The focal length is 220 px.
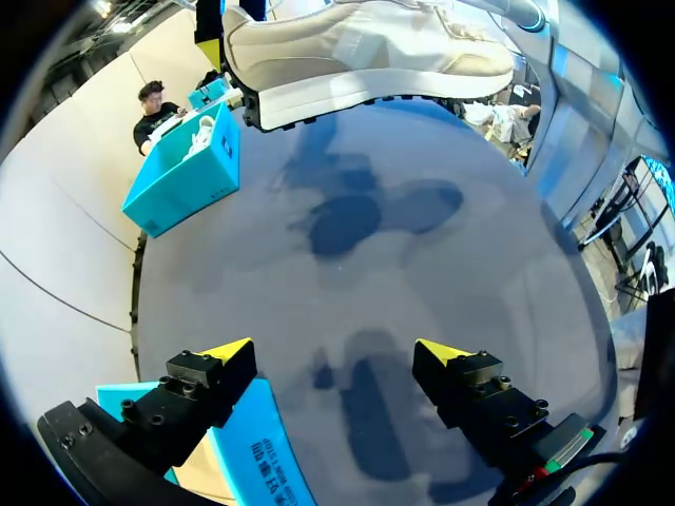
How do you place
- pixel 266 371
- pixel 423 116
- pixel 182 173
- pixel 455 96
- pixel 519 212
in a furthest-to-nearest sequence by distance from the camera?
pixel 423 116 > pixel 182 173 > pixel 519 212 > pixel 266 371 > pixel 455 96

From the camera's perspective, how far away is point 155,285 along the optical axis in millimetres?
392

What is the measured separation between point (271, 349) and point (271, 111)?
11.51 inches

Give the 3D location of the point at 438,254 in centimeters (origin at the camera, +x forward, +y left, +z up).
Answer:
(31.8, -15.8, 0.6)

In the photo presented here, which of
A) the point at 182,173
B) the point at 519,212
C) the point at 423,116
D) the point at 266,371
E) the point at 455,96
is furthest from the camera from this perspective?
the point at 423,116

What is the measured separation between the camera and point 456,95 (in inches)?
4.81

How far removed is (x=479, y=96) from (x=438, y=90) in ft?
0.132

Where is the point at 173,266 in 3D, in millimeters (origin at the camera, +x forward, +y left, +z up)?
(405, 363, -18)

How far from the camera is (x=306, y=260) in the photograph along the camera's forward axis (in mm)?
352

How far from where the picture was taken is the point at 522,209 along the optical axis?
0.324 meters

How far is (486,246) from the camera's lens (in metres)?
0.308

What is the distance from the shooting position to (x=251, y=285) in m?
0.349

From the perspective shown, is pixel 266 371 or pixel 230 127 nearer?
pixel 266 371

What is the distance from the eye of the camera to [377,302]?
0.991ft

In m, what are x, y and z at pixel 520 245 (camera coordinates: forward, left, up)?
(0.294, -0.328, 0.024)

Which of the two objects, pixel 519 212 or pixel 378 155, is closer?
pixel 519 212

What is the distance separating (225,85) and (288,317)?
1952mm

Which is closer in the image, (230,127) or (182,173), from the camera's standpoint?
(182,173)

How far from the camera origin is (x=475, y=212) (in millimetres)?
340

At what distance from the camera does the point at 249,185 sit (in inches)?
18.58

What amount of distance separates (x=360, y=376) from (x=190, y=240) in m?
0.443

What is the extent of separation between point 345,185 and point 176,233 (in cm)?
42.5

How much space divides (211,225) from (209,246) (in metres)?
0.058
